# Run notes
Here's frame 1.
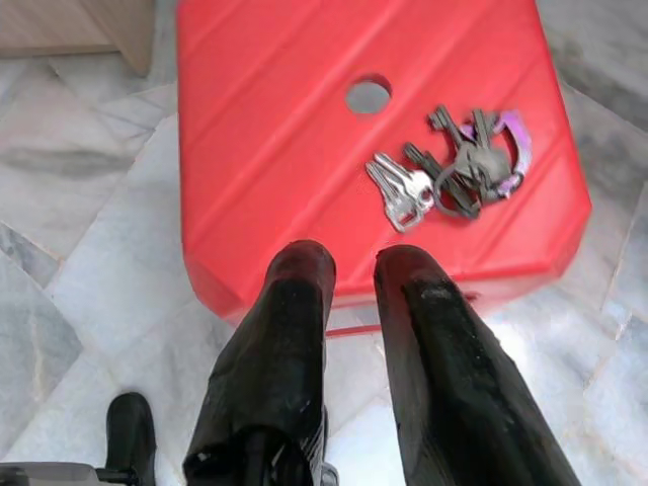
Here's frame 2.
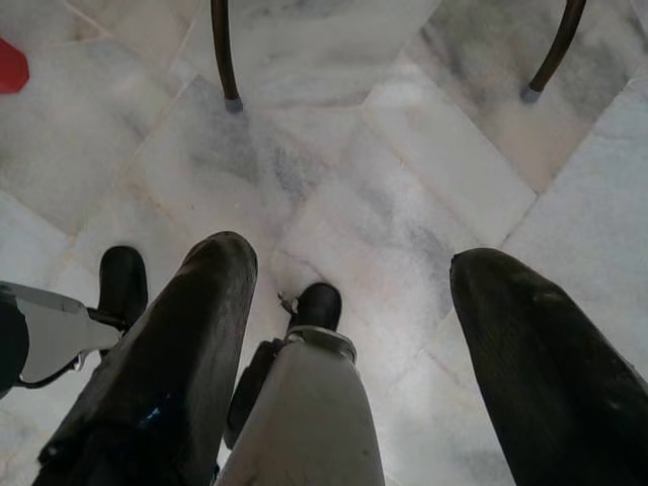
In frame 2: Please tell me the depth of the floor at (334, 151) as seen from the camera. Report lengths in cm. 63 cm
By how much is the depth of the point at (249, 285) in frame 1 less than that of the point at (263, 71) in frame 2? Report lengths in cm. 39 cm
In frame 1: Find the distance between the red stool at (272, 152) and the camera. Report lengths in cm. 26 cm
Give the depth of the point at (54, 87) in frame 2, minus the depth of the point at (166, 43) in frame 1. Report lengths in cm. -16 cm
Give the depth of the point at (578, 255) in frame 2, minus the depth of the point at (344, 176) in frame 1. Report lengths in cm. 36 cm
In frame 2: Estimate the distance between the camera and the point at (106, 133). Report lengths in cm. 64 cm
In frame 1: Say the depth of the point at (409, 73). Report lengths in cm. 27 cm
